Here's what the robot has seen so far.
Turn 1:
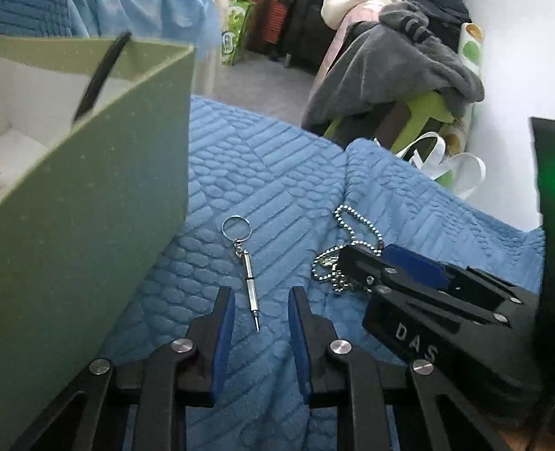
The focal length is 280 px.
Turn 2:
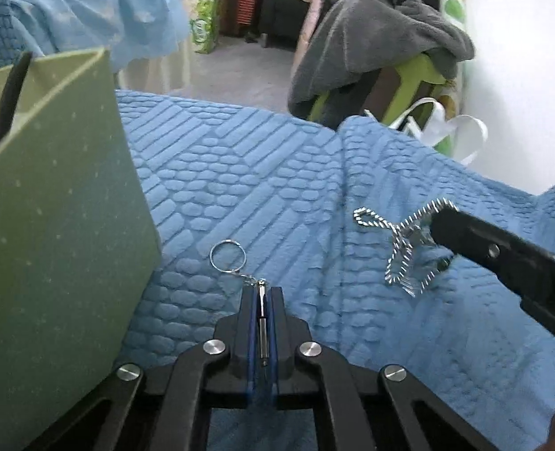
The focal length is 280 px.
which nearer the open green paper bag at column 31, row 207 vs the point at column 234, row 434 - The open green paper bag at column 31, row 207
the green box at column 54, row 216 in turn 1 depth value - 49 millimeters
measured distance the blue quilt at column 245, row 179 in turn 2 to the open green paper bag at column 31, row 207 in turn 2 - 145 millimeters
